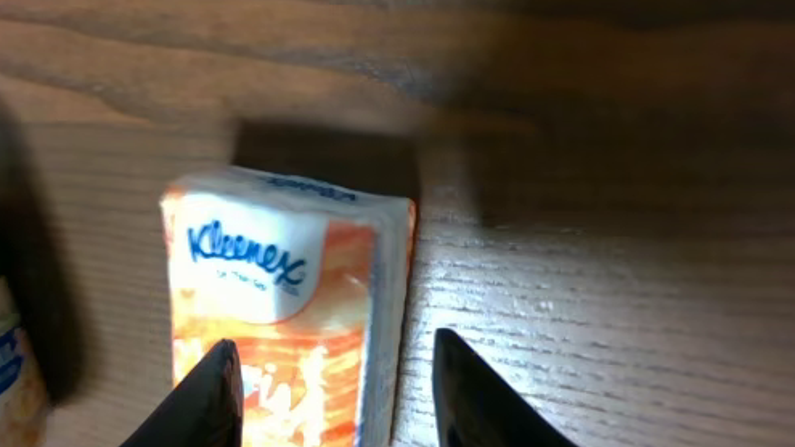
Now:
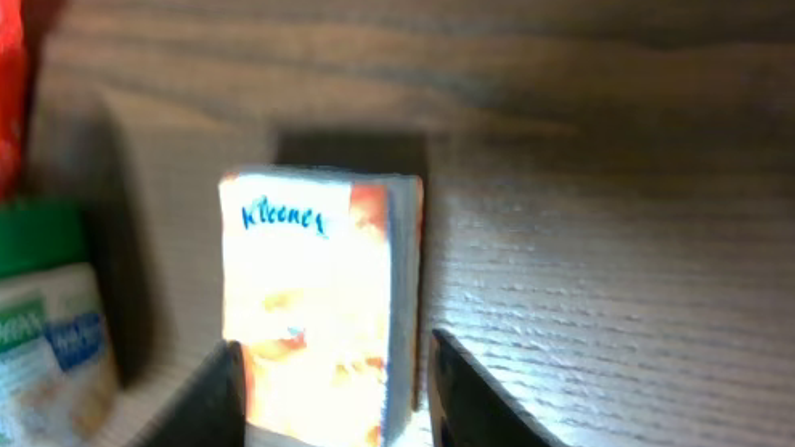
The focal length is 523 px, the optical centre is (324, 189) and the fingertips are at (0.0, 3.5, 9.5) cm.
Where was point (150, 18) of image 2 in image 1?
out of view
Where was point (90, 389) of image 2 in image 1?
[9, 423]
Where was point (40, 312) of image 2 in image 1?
out of view
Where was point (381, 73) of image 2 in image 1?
[306, 57]
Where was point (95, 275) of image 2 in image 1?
[8, 289]
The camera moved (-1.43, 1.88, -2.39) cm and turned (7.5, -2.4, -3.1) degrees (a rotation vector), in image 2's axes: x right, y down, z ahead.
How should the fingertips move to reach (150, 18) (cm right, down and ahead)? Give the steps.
Same point in image 1: out of view, so can't triangulate
Depth by eye ≈ 18.6 cm
Right of the camera = (x - centre x) · depth / focal length = (150 - 324) · 18.6 / 523 = -6.2 cm
Down from the camera = (y - centre y) · depth / focal length = (18 - 189) · 18.6 / 523 = -6.1 cm
Offset = (right, down, depth) - fingertips = (-6.2, -6.1, 18.6) - (0.0, 3.5, 9.5) = (-6.2, -9.6, 9.1) cm
Is that point where the fingertips would close? no
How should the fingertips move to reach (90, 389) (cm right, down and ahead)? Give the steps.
Same point in image 1: (9, 423)
Lens distortion: small
Corrected for the turn = (9, 423) rotated by (-7.5, 2.4, 3.1) degrees = (4, 485)
Shift in y = 485 - 389 = 96 px
Pixels from centre = 485 - 189 = 296 px
Depth = (focal length · move down - pixels from centre · move ahead) / shift = (523 · 1.88 - 296 · (-2.39)) / 96 = (983.24 - (-707.44)) / 96 = 1690.68 / 96 = 17.6 cm
Right of the camera = (x - centre x) · depth / focal length = (90 - 324) · 17.6 / 523 = -7.9 cm
Down from the camera = (y - centre y) · depth / focal length = (389 - 189) · 17.6 / 523 = 6.7 cm
Offset = (right, down, depth) - fingertips = (-7.9, 6.7, 17.6) - (0.0, 3.5, 9.5) = (-7.9, 3.2, 8.1) cm
Is that point where the fingertips would close? no
